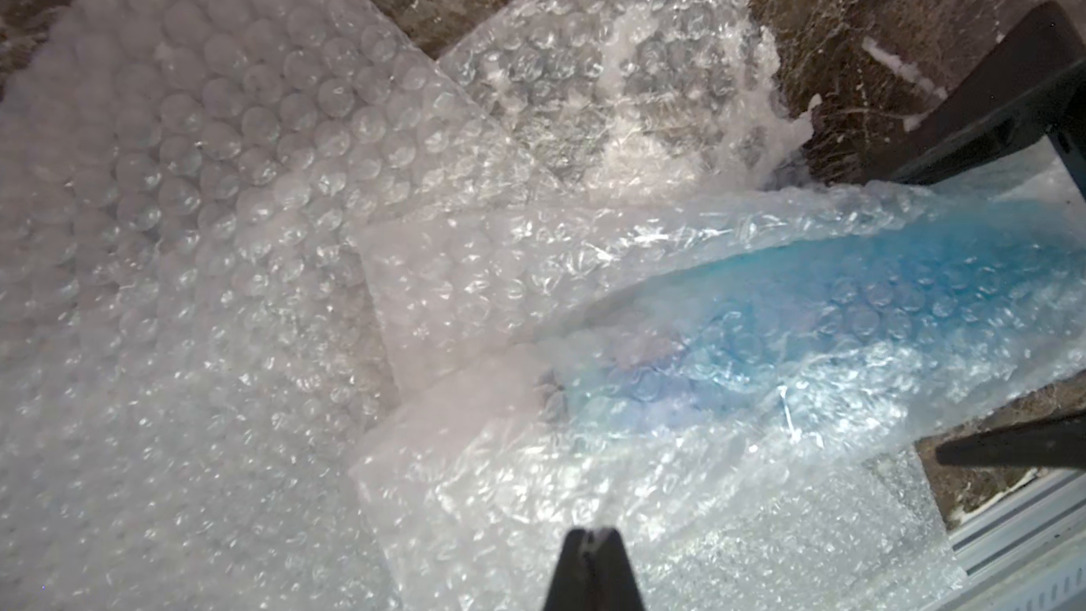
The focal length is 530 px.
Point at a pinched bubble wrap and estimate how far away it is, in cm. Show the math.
Location: (621, 68)
Edges: (543, 162), (748, 9)
Size in pixels = sqrt((748 - 543)^2 + (162 - 9)^2) = 256 px
True size ≈ 8.6 cm
Depth = focal length * true size / size in pixels = 530 * 8.6 / 256 = 17.8 cm
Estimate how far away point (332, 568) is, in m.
0.209
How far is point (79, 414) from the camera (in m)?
0.163
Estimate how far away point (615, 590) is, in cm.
7.7
